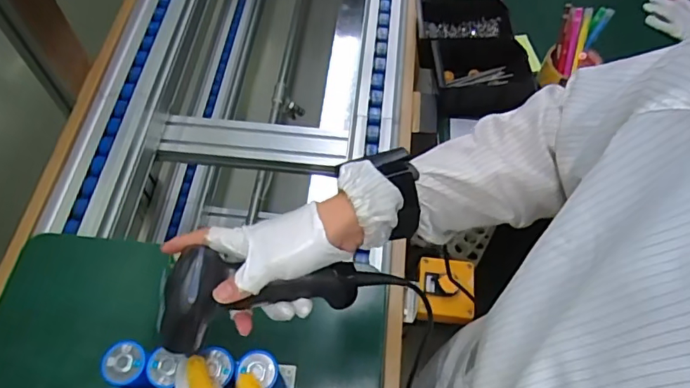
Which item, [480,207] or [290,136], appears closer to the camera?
[480,207]

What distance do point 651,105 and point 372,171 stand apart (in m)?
0.198

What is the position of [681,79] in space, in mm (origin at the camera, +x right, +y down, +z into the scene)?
(177, -60, 274)

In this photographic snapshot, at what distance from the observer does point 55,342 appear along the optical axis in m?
0.611

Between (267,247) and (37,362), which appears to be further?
(37,362)

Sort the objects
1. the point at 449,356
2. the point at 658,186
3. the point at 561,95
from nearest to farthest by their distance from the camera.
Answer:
the point at 658,186
the point at 561,95
the point at 449,356

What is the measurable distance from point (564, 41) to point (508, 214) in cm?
38.5

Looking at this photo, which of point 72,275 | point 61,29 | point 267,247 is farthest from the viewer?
point 61,29

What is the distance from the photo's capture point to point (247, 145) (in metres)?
0.837

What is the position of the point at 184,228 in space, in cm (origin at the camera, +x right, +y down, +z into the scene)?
(-33.3, 7.1, 108.2)

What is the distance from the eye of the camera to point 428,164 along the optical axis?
434 mm

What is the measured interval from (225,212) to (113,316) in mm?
491

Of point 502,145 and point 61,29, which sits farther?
point 61,29

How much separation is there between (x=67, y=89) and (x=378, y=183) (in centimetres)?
57.0

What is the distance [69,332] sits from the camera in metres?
0.620

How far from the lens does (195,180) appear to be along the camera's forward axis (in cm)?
106.0

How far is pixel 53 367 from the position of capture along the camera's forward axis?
1.947ft

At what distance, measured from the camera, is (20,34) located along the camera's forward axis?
670 mm

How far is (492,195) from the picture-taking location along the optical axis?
16.89 inches

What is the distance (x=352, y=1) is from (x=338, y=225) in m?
0.866

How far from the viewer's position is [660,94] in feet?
0.933

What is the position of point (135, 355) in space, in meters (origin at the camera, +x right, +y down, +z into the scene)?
(-0.189, 0.145, 0.470)

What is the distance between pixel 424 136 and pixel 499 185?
1.078 ft
